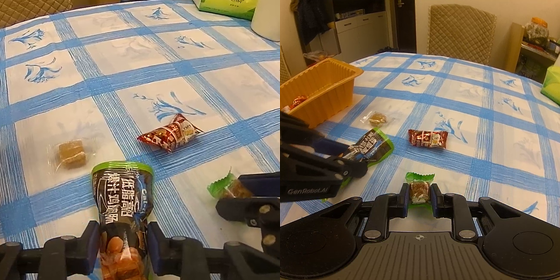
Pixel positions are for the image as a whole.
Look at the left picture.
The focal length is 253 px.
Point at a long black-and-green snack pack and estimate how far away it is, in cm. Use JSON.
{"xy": [123, 202], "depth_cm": 15.3}
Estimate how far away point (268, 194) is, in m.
0.162
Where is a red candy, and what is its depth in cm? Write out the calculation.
Location: (170, 132)
Edges: (164, 125), (177, 147)
Size in the image = √((177 - 164)² + (147 - 125)²) = 26 px
Real size ≈ 2.1 cm
Depth = focal length · real size / size in the image = 253 · 2.1 / 26 = 20.4 cm
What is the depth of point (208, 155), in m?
0.211
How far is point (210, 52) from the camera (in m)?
0.312
